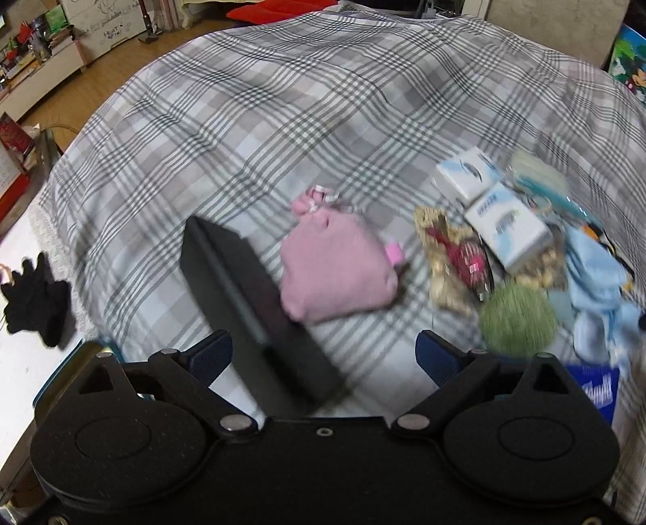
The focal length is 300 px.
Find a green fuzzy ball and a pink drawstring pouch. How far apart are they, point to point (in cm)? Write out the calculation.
Green fuzzy ball: pixel (519, 319), depth ~ 18.0 cm
Pink drawstring pouch: pixel (335, 267), depth ~ 21.2 cm
Gap in the image plane ~ 13.6 cm
Depth gap = 21.2 - 18.0 = 3.2 cm
Total distance = sqrt(gap in the image plane**2 + depth gap**2) = sqrt(13.6**2 + 3.2**2) = 14.0 cm
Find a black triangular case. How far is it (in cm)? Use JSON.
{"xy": [250, 307], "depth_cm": 18.4}
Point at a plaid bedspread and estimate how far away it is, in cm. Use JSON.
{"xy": [283, 121], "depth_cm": 31.5}
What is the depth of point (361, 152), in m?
0.322
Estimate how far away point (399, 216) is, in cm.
28.0
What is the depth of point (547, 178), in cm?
25.4
